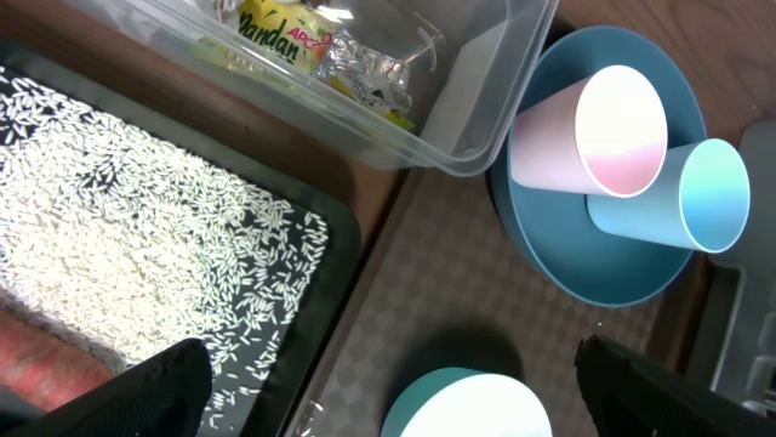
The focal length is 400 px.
**Question:** How far sideways must you move the gripper to be aligned with the black tray at pixel x=306, y=339?
**Answer:** 5.3 cm to the left

**Question:** Suppose you drive the end effector forward by 30 cm. Would you still come up short of the black tray at pixel x=306, y=339? Write 1 for yes and 0 for no.
**Answer:** 0

**Question:** Which direction, left or right, aligns the end effector with the pale-blue bowl at pixel x=610, y=268?
**Answer:** right

**Question:** How far ahead of your fingertips is the pale-blue bowl at pixel x=610, y=268, counting only the way the gripper faces?
**Answer:** 19.8 cm

